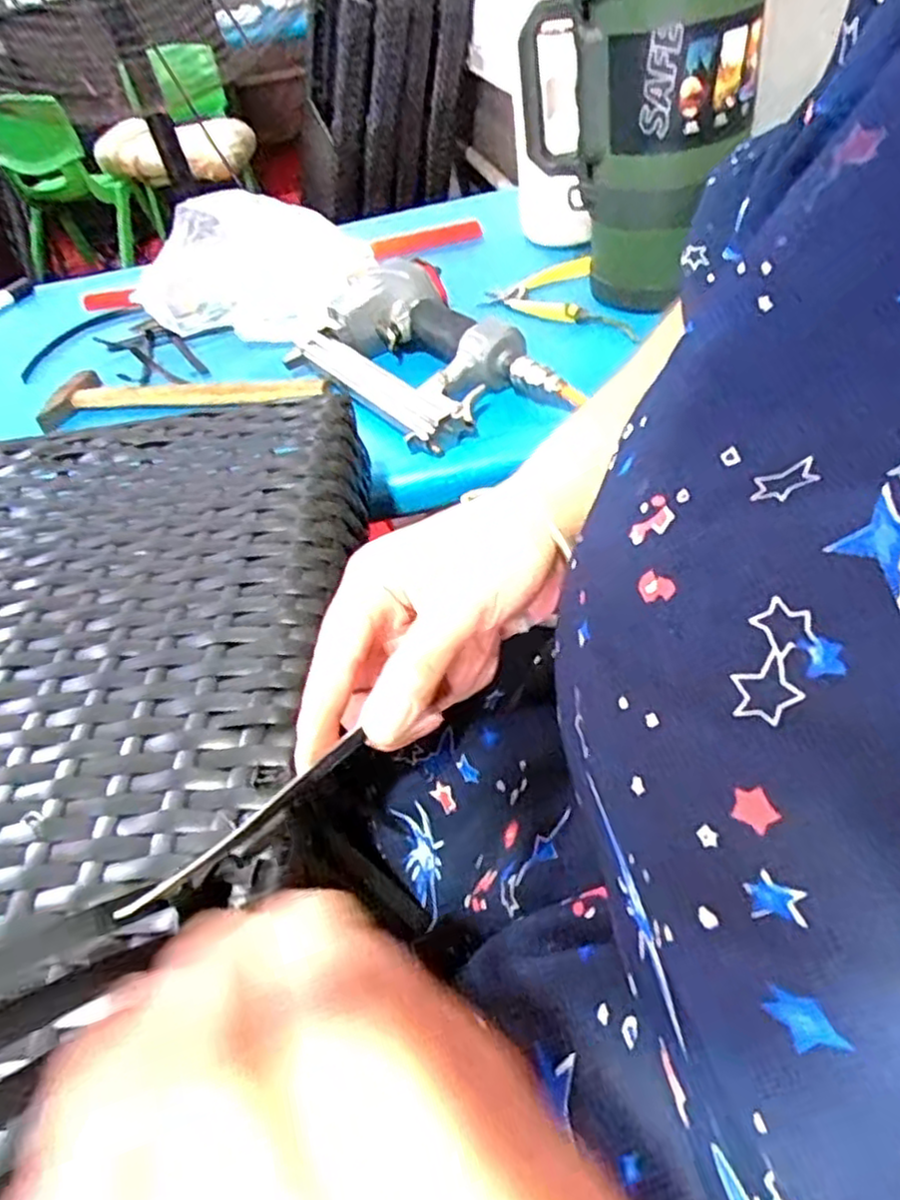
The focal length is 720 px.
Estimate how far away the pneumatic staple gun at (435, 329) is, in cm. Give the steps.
Edge pixels: (372, 266), (573, 408)
Physical size parallel to the image plane ~ 21.4 cm
Apparent size = sqrt((573 - 372)**2 + (408 - 266)**2) = 246 px
Depth = focal length * physical size / apparent size = 720 * 21.4 / 246 = 62.6 cm
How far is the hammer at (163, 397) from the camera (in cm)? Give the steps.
Edge pixels: (36, 419), (325, 382)
Physical size parallel to the image plane ~ 27.8 cm
Apparent size = sqrt((325 - 36)**2 + (419 - 382)**2) = 291 px
Depth = focal length * physical size / apparent size = 720 * 27.8 / 291 = 68.8 cm
